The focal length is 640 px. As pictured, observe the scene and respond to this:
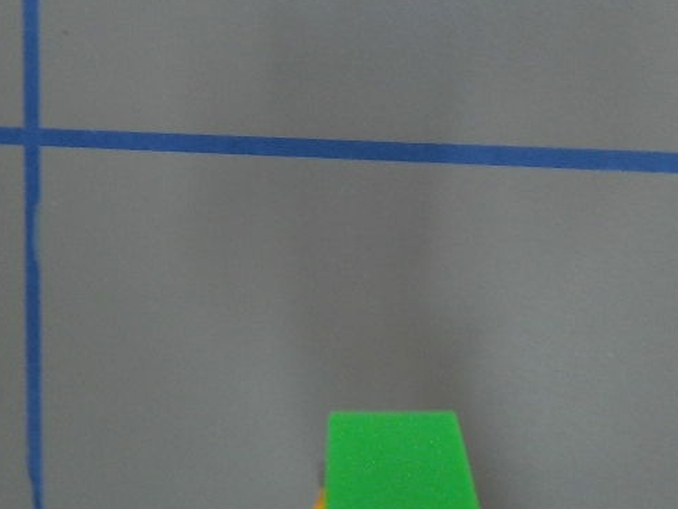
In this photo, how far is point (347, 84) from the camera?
0.326 meters

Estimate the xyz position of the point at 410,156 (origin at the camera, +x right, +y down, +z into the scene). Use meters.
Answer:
(0.036, -0.050, 0.326)

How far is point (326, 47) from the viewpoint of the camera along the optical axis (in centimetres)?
32.5

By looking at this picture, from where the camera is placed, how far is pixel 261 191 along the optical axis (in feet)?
1.119

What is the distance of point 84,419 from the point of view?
376mm

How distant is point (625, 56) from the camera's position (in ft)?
0.994

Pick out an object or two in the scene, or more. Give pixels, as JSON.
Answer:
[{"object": "green plastic brick", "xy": [396, 477]}]

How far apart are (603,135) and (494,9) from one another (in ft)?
0.267

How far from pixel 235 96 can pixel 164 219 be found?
7.7 cm

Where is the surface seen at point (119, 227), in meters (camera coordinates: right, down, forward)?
(-0.121, -0.015, 0.356)

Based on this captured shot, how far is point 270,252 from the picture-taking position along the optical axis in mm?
345

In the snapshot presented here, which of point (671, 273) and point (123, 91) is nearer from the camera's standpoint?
point (671, 273)

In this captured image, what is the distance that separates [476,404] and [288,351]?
10.3 centimetres

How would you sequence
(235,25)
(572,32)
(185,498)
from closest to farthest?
(572,32) < (235,25) < (185,498)

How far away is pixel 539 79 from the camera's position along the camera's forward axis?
1.020 ft

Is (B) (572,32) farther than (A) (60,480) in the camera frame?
No

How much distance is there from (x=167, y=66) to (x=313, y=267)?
5.23 inches

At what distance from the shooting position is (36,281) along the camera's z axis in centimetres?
36.8
